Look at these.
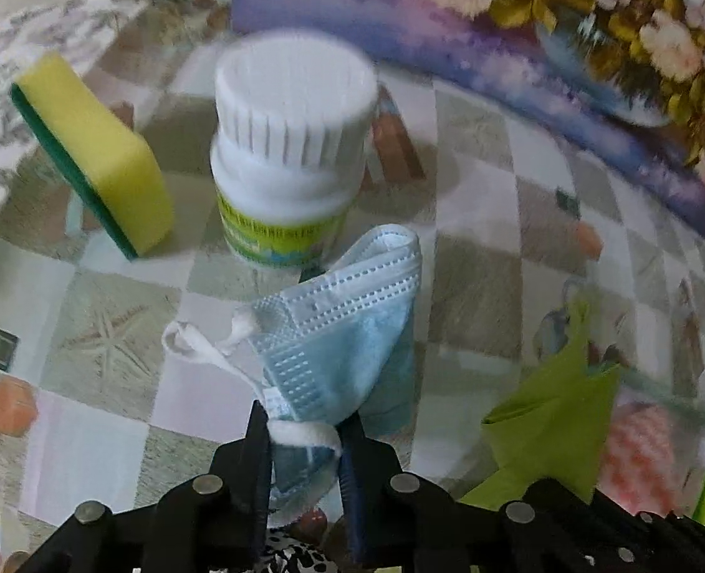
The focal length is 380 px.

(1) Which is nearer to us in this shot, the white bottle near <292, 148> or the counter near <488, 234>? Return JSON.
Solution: {"value": "white bottle"}
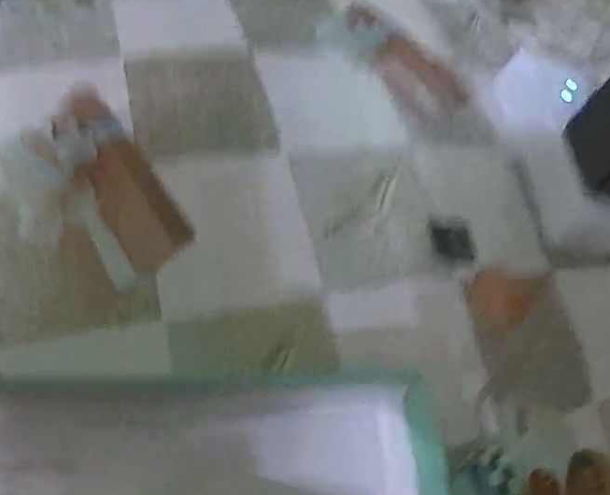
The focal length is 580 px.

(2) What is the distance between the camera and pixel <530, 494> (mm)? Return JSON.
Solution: {"value_mm": 211}
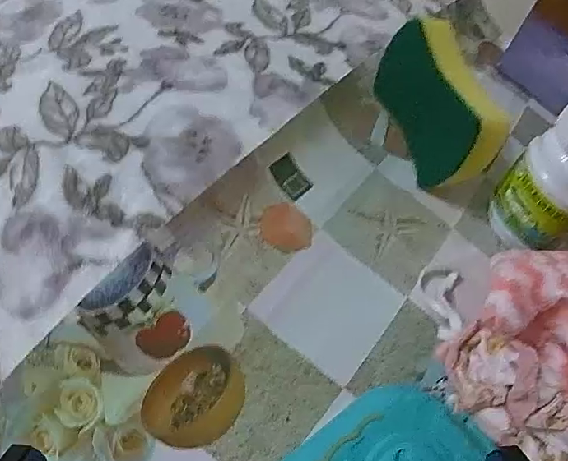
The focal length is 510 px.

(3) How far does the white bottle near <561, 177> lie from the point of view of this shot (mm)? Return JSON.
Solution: {"value_mm": 263}
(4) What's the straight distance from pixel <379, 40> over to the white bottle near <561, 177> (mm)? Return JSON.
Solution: {"value_mm": 227}
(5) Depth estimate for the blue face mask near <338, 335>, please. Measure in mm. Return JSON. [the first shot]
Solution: {"value_mm": 100}
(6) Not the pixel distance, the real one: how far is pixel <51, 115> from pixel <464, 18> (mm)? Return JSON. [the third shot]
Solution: {"value_mm": 400}
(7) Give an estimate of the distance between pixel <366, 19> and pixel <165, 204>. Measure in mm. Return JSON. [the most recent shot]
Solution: {"value_mm": 287}
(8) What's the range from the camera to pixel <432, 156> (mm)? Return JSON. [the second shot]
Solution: {"value_mm": 278}
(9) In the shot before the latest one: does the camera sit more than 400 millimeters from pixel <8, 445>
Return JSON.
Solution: {"value": false}
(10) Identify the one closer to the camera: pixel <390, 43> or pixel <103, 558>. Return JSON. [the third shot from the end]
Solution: {"value": "pixel <103, 558>"}
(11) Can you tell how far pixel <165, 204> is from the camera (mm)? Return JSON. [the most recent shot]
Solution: {"value_mm": 281}
